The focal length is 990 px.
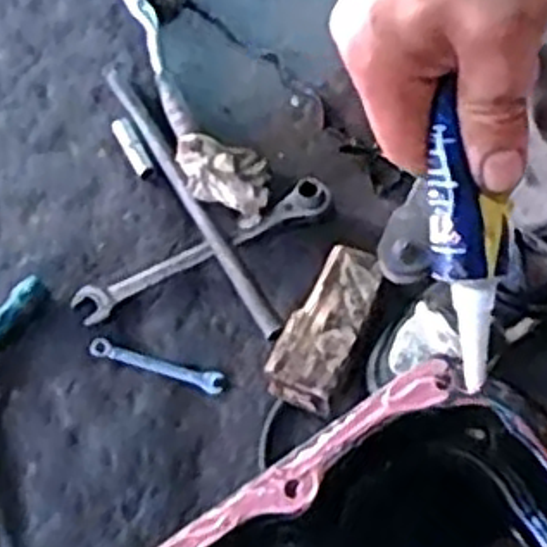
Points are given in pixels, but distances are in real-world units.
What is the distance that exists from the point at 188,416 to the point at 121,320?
0.133 metres

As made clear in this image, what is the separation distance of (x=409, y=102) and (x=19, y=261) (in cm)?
85.0

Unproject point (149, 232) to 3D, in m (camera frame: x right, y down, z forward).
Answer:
(-0.135, -0.047, 1.115)

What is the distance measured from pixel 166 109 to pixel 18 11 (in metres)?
0.280

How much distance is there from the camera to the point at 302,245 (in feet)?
3.542

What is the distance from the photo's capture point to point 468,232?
1.114 feet

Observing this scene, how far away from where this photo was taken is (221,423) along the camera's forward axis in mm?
991

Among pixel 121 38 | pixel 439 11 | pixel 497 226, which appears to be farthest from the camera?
pixel 121 38

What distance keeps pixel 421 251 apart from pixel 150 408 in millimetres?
305

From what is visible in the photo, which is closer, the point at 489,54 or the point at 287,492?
the point at 489,54

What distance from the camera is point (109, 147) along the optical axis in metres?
1.172

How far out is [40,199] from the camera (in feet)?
3.770

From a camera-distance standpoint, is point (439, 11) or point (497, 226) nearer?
point (439, 11)

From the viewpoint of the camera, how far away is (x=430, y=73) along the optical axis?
32.3 centimetres

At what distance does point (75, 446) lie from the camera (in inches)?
39.11

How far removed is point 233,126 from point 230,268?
0.207 metres

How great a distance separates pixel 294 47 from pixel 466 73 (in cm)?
90.7

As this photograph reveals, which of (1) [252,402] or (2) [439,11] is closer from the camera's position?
(2) [439,11]

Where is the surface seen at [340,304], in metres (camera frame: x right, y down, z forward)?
(0.067, 0.030, 0.986)

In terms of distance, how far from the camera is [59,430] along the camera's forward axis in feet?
3.294

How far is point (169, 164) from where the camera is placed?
1.108 metres

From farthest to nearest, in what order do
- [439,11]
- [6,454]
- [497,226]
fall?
[6,454], [497,226], [439,11]

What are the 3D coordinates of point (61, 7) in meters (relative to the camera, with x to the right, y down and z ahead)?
(-0.271, -0.341, 1.279)
